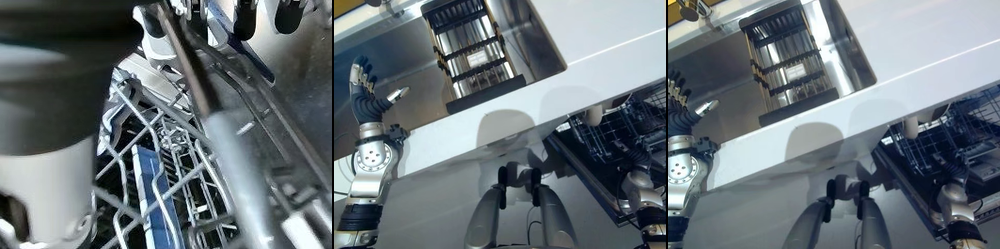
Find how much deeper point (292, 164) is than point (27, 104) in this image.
about 4.6 centimeters
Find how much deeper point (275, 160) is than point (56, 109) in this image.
about 4.3 centimeters
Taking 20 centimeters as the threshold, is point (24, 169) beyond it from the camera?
no
